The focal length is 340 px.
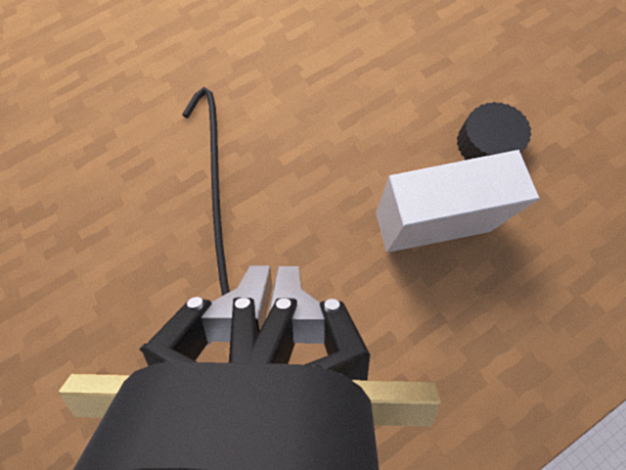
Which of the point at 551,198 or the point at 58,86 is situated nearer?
the point at 551,198

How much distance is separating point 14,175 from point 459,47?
0.44m

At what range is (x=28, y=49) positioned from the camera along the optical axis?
358 millimetres

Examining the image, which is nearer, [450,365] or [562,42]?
[450,365]

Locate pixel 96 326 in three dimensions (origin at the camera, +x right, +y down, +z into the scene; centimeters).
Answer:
(-17.3, 7.3, 27.0)

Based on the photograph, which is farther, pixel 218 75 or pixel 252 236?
pixel 218 75

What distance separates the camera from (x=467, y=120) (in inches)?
11.16

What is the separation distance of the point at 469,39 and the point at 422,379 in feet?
1.04

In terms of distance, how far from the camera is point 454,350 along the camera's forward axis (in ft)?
0.82

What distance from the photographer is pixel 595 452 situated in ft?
3.25

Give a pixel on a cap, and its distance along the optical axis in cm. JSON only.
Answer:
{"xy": [493, 131], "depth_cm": 27.7}

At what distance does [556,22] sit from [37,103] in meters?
0.52

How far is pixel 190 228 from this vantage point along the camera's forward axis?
290mm

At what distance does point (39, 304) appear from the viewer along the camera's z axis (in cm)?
27.8

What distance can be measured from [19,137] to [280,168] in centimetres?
25.8

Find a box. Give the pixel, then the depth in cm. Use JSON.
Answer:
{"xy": [453, 200], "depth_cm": 21.1}

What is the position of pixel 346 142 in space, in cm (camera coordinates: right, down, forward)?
(3.1, -8.4, 30.6)

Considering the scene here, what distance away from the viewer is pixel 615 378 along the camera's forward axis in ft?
0.79

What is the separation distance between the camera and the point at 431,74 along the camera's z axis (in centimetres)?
32.3
